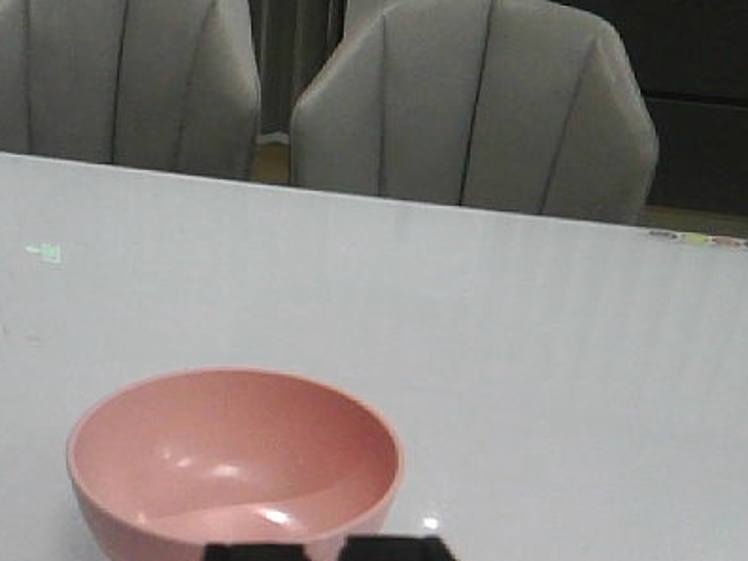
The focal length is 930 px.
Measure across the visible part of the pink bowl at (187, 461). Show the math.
Real size ≈ 13.0 cm
Opposite edges: (76, 493), (400, 467)
Size in pixels = √((400 - 76)² + (493 - 467)²) = 325 px
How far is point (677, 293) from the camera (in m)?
0.74
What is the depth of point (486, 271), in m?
0.76
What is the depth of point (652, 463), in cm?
50.8
